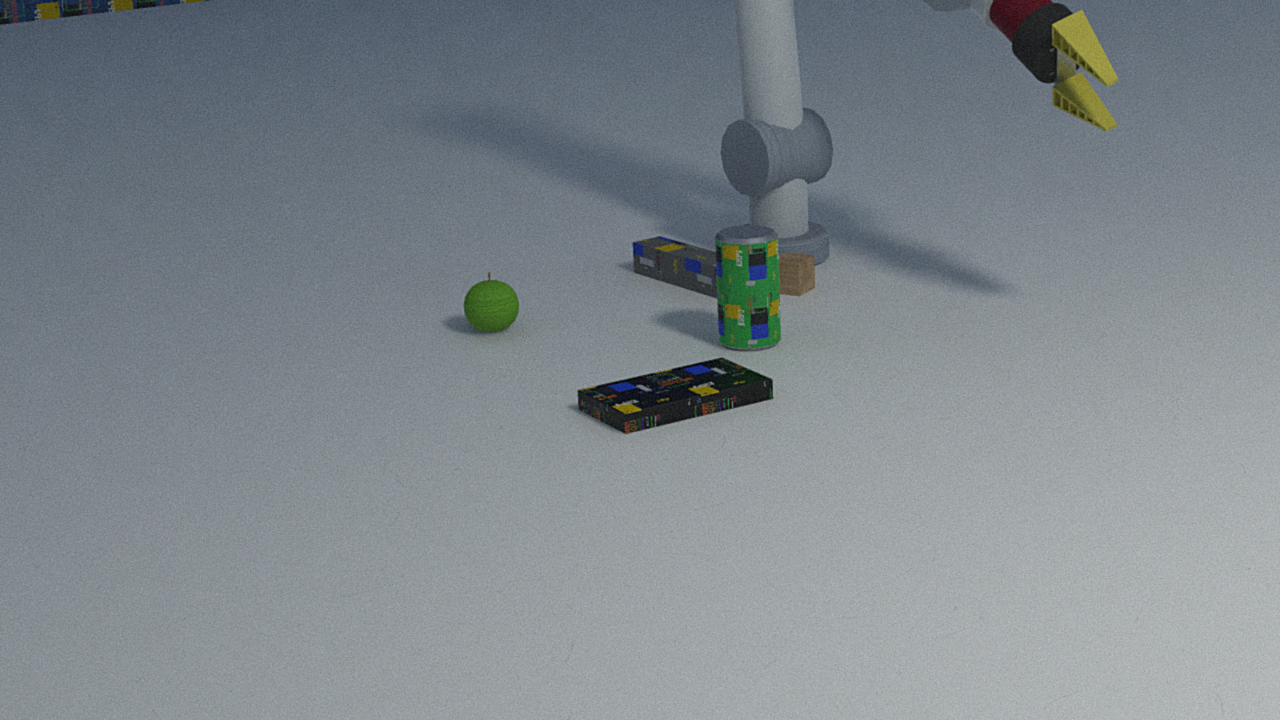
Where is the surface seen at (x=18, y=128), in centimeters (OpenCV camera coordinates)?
(-103.3, -38.5, 374.7)

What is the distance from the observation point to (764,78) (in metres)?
2.62

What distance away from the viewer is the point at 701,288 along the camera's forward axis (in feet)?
8.47

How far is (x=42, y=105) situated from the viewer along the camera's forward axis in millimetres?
3941

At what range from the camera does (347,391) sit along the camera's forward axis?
2299 mm

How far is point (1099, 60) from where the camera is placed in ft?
7.27

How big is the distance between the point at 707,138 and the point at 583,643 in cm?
181.5

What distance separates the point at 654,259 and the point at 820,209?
380mm

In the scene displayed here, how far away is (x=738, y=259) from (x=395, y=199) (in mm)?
908

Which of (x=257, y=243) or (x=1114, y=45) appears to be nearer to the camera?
(x=257, y=243)

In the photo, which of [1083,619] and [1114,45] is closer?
[1083,619]

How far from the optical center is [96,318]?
8.553 ft

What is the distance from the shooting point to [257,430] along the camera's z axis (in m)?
2.19

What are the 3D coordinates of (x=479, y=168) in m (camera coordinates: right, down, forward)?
(-0.234, -0.279, 3.283)

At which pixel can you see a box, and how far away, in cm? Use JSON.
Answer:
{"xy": [676, 264], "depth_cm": 261.3}

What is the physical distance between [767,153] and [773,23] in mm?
151

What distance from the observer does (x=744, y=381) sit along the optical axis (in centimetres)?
220.0

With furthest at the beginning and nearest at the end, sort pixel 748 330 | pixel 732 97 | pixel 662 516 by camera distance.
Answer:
pixel 732 97, pixel 748 330, pixel 662 516
